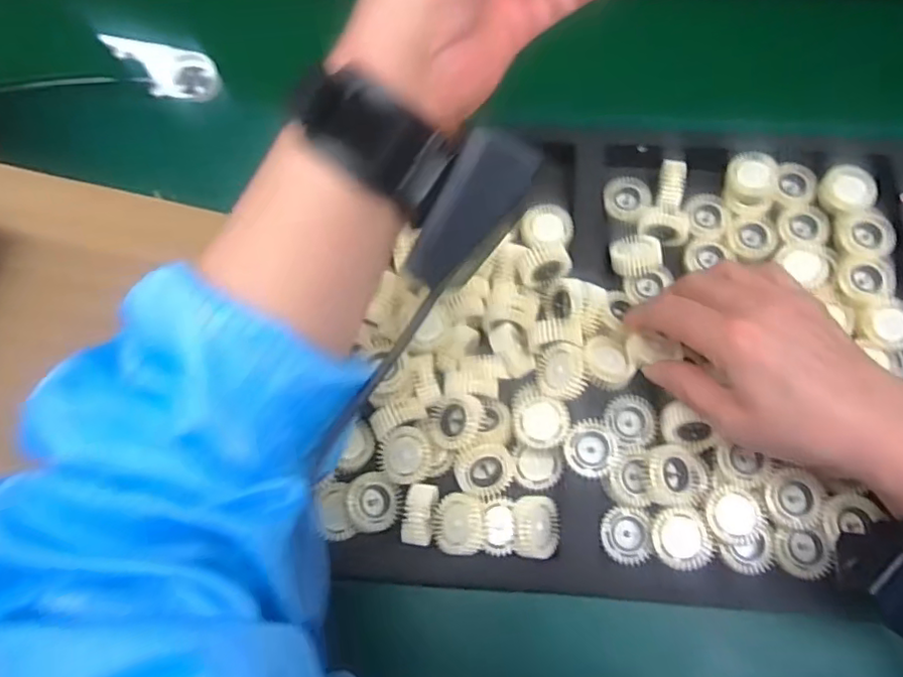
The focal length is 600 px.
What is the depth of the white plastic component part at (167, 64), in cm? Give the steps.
Opposite edges: (104, 45), (216, 65)
Real size ≈ 9.6 cm
Size in pixels = √((216 − 104)² + (65 − 45)²) = 114 px
Distance from the camera = focal length × real size / size in pixels = 600 × 9.6 / 114 = 50.5 cm
